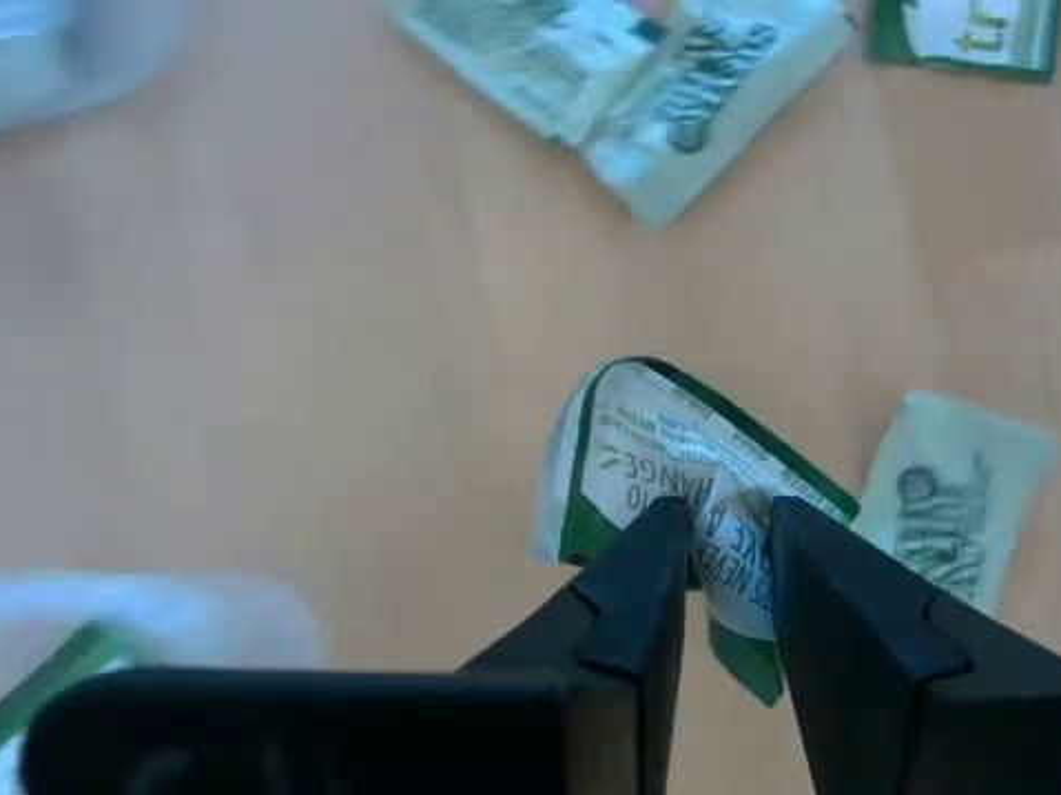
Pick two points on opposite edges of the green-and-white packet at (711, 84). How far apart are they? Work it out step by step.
True span ≈ 2.9 cm
Endpoints: (665, 38), (758, 130)
Span in the image = √((758 − 665)² + (130 − 38)²) = 131 px
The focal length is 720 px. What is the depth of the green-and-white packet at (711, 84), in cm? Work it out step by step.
Depth = focal length × true span / span in the image = 720 × 2.9 / 131 = 15.9 cm
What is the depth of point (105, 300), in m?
0.166
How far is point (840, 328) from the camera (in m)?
0.155
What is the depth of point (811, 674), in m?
0.081
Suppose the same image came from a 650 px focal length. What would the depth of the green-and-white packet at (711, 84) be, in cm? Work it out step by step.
Depth = focal length × true span / span in the image = 650 × 2.9 / 131 = 14.4 cm
